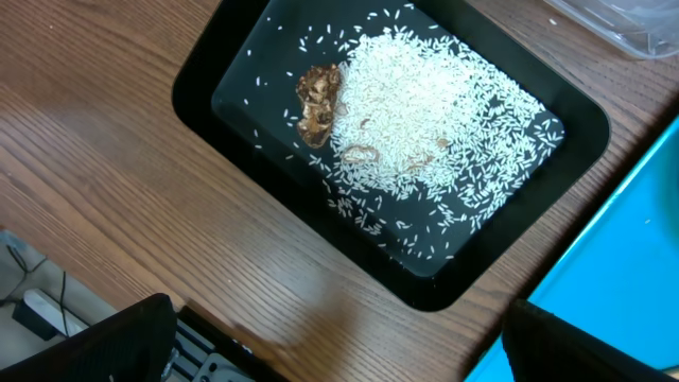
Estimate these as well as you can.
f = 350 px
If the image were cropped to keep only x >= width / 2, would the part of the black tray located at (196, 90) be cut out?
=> yes
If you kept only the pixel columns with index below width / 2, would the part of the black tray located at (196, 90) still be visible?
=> yes
